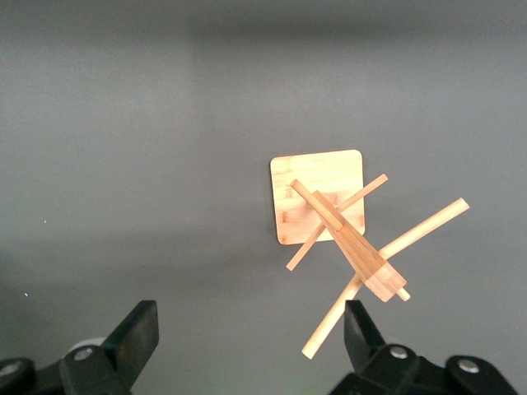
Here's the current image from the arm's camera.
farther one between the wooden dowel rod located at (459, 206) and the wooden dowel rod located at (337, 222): The wooden dowel rod located at (337, 222).
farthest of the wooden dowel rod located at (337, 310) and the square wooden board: The square wooden board.
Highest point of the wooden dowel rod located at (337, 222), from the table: 9.9 inches.
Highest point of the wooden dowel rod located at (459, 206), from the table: 13.3 inches.
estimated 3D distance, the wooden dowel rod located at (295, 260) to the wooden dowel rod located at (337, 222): 4.2 inches.
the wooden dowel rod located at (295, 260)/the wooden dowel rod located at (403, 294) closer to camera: The wooden dowel rod located at (403, 294).
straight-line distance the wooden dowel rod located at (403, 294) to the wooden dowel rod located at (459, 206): 5.7 inches.
